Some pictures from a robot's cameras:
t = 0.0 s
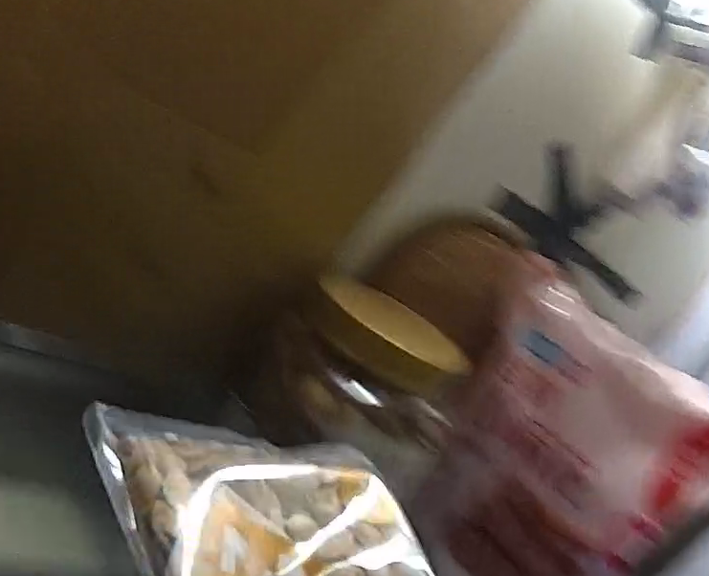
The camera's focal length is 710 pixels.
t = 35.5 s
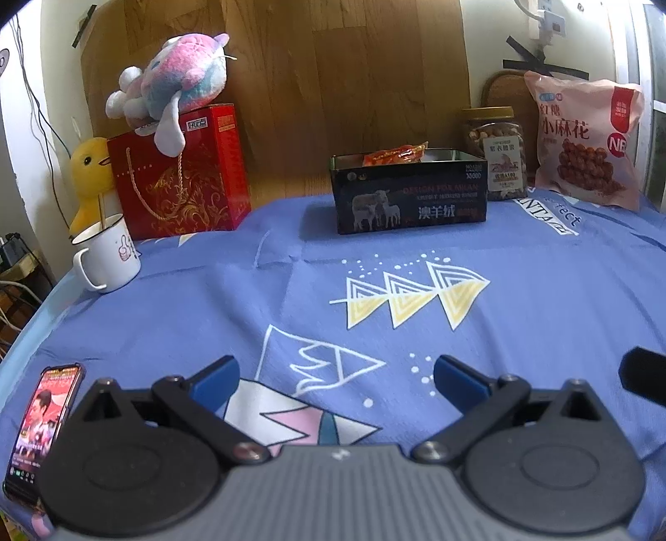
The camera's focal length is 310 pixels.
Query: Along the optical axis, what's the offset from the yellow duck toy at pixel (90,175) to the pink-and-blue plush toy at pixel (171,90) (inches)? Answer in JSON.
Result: {"estimate_in": -2.3}
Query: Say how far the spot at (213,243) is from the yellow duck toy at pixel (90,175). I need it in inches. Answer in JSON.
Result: {"estimate_in": 11.0}
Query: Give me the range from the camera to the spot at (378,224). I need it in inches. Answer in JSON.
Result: {"estimate_in": 14.9}
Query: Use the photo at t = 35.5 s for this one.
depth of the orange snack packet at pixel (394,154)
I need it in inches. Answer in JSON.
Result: {"estimate_in": 15.0}
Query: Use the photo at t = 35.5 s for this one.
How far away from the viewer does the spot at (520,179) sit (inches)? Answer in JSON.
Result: {"estimate_in": 16.5}
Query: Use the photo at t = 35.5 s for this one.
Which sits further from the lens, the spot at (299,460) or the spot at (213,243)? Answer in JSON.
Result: {"estimate": "spot at (213,243)"}
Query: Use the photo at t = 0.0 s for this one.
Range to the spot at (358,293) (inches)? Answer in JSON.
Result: {"estimate_in": 16.2}
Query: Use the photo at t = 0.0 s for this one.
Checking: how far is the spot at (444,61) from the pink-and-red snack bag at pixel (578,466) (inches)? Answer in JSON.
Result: {"estimate_in": 10.5}
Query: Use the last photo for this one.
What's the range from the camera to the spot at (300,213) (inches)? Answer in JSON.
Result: {"estimate_in": 18.0}
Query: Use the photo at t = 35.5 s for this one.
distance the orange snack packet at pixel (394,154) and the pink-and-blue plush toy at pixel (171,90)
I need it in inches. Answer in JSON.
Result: {"estimate_in": 12.6}
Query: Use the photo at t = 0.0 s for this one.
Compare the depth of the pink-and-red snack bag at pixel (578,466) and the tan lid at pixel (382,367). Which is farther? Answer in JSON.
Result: {"estimate": "pink-and-red snack bag"}
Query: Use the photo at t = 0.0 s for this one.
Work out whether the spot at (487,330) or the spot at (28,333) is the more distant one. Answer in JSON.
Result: {"estimate": "spot at (487,330)"}
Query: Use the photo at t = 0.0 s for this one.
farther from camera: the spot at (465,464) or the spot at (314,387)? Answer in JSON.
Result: {"estimate": "spot at (465,464)"}
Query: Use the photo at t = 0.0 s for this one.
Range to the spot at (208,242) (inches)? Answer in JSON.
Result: {"estimate_in": 14.5}
